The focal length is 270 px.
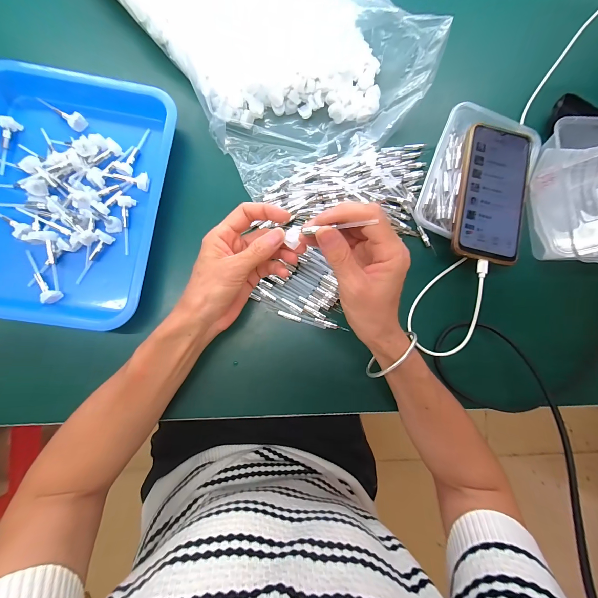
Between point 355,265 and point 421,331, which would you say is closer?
point 355,265

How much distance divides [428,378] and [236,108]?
1.246 ft

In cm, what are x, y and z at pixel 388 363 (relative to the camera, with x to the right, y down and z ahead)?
(8.4, 6.0, 25.3)

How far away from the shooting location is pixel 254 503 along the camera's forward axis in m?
0.27

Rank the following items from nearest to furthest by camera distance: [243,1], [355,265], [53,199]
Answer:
[355,265], [53,199], [243,1]

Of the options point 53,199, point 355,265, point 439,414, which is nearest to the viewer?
point 355,265

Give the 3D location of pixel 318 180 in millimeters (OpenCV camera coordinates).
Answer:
(24, -145, 332)

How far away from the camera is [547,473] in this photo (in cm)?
108.3

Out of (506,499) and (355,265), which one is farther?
(506,499)

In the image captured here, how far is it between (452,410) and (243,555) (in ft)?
0.75

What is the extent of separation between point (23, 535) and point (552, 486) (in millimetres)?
1596

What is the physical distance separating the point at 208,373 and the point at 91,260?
7.33 inches

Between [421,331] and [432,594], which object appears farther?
[421,331]

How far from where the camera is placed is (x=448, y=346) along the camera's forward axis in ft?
1.08

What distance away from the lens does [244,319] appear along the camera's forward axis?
1.048 feet

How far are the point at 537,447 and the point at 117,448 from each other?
59.20 inches

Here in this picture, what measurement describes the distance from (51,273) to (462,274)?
18.95 inches

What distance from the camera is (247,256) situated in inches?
9.32

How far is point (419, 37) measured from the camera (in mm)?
317

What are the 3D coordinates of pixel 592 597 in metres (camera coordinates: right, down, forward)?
(0.203, 0.206, 0.186)

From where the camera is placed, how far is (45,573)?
0.18m

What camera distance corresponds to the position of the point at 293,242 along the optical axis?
0.827ft

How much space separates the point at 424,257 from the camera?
346 millimetres
